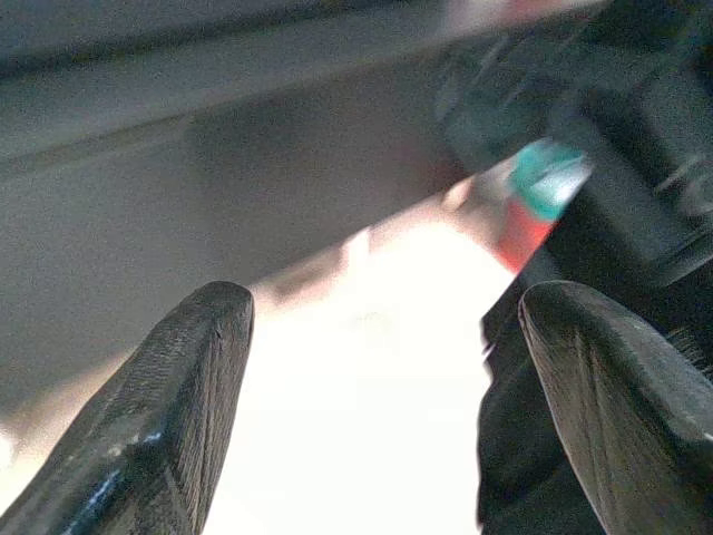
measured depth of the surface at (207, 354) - 68 mm
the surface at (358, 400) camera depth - 869 mm
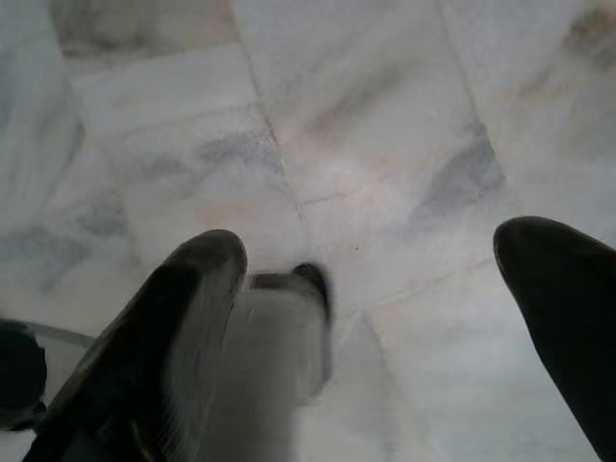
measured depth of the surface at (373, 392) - 613 mm
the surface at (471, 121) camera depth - 608 mm
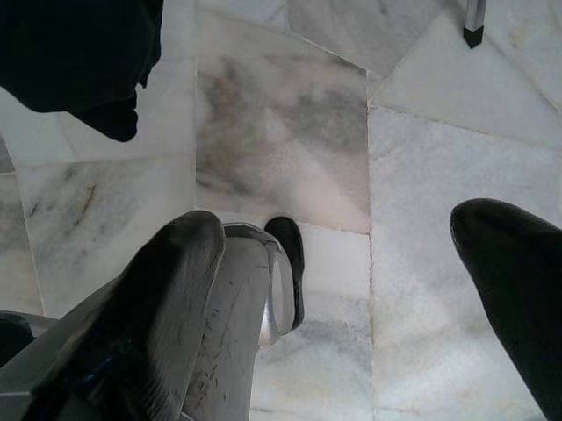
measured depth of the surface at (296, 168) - 621 mm
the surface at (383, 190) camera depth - 610 mm
